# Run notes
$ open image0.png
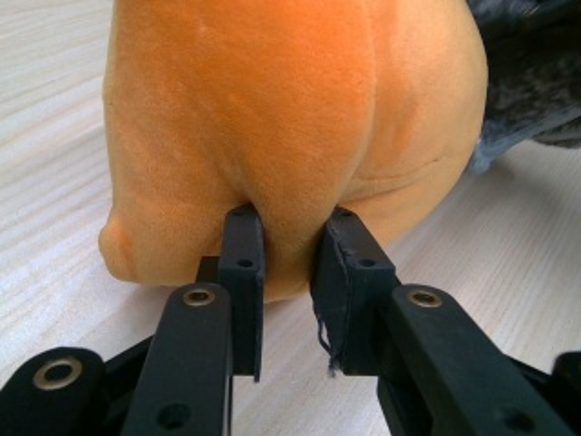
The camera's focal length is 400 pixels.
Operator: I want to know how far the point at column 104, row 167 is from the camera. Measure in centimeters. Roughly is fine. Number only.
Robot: 17
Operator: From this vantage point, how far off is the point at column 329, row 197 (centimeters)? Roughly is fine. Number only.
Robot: 9
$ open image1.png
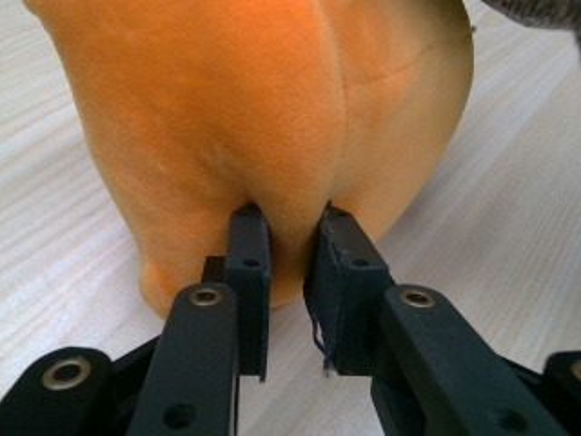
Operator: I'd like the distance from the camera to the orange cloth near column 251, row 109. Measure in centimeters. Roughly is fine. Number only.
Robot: 9
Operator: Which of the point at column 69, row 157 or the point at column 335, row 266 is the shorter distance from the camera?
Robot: point at column 335, row 266
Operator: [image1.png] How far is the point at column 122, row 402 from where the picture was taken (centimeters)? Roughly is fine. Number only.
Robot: 6
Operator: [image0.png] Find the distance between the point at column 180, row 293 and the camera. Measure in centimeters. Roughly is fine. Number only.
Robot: 7
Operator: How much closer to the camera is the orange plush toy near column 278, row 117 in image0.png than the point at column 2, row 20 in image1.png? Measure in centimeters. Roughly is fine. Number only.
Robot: 14
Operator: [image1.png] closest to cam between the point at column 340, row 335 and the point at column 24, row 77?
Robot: point at column 340, row 335
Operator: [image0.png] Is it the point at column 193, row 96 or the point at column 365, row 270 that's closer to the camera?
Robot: point at column 365, row 270
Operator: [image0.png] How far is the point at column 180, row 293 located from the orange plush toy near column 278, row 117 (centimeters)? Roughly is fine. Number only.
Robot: 5
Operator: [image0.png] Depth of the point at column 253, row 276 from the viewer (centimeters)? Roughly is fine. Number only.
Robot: 7
